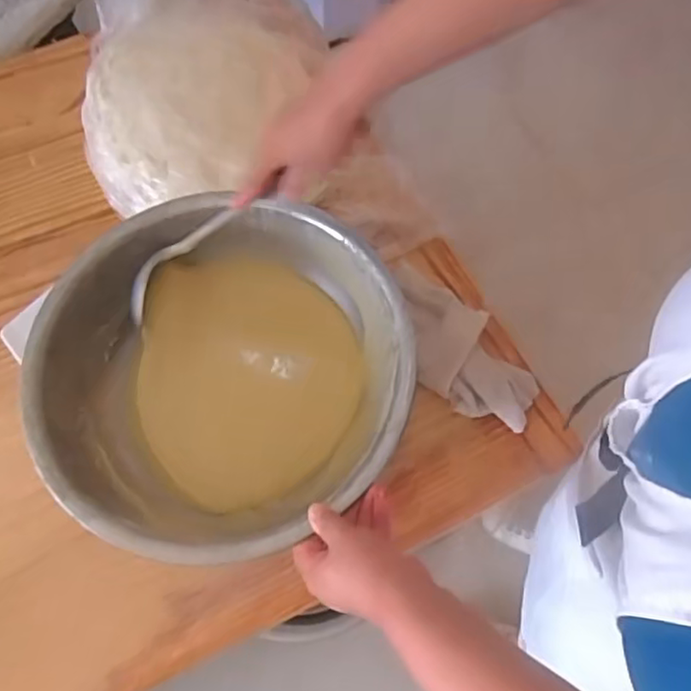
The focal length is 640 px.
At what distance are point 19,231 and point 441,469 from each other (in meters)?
0.537

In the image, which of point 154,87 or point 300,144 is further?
point 154,87

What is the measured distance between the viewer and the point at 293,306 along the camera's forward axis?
2.934 feet

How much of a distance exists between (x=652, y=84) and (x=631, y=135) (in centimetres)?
12.7

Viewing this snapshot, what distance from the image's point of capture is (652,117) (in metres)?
1.485

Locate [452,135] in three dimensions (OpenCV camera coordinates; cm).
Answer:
(25.2, -50.5, 150.4)

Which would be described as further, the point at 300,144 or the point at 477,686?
the point at 300,144

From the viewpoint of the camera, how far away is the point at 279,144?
19.50 inches

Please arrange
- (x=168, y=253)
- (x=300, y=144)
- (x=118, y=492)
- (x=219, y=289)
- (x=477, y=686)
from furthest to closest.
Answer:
1. (x=219, y=289)
2. (x=168, y=253)
3. (x=118, y=492)
4. (x=300, y=144)
5. (x=477, y=686)

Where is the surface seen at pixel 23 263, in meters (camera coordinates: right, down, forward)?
(-0.362, -0.095, 0.710)

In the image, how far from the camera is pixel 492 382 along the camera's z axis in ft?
2.097

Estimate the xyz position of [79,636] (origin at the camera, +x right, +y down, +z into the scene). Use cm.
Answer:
(-22.0, 23.8, 54.0)

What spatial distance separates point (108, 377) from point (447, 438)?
341 mm

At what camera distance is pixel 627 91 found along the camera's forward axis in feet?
4.709

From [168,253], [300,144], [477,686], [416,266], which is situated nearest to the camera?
[477,686]

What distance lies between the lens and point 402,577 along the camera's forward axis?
42.4 centimetres

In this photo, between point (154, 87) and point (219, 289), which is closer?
point (154, 87)

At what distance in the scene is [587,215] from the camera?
5.409ft

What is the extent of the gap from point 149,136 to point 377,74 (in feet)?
1.238

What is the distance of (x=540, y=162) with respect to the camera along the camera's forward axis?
1.570 m

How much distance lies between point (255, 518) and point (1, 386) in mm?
299

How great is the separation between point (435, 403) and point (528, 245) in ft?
3.817

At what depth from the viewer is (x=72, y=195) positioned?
734 mm
